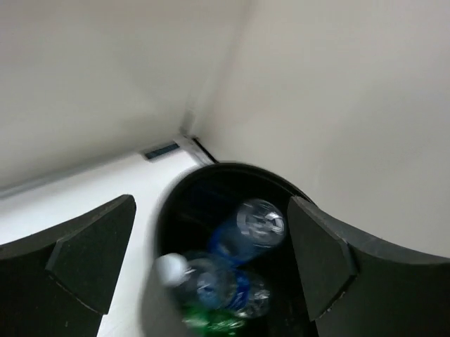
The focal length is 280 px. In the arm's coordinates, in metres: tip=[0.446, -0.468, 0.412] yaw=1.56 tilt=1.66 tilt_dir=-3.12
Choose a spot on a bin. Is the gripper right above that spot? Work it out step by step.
Bin: at (232, 167)
Spot straight below the gripper: below the image
Gap right in the image ~ 0.072 m
Gap up in the image ~ 0.166 m
Image right, in the arm's axes = (cos(yaw), sin(yaw)) = (cos(1.56), sin(1.56)) = (0.011, 1.000)
Image up, in the arm's axes = (-sin(yaw), cos(yaw)) = (-1.000, 0.011)
Move = gap right * image right + gap up * image up = 0.072 * (0.011, 1.000) + 0.166 * (-1.000, 0.011) = (-0.165, 0.074) m
Target = tip + move = (0.446, -0.468) + (-0.165, 0.074) = (0.281, -0.394) m
Distance to move = sqrt((-0.165)**2 + 0.074**2) = 0.181 m
Lined up (within 0.02 m)? 0.181 >= 0.02, so no
